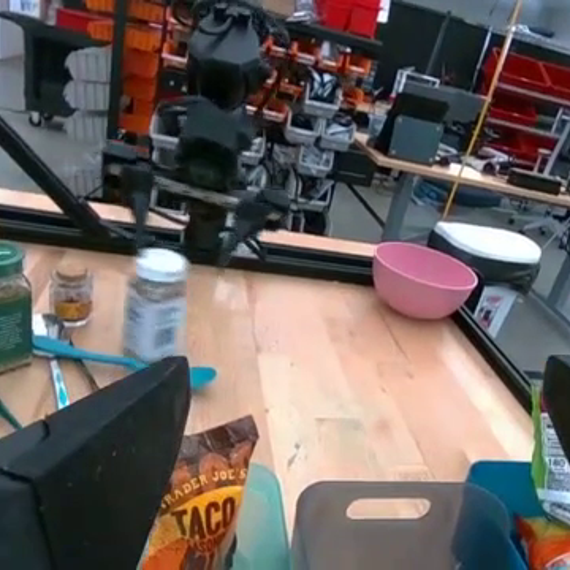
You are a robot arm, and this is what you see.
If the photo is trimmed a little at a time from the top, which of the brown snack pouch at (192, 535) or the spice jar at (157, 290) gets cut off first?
the spice jar
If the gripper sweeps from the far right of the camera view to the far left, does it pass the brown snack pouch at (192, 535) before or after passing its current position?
after
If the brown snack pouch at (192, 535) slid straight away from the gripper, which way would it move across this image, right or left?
left
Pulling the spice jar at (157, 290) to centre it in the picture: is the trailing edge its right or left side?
left
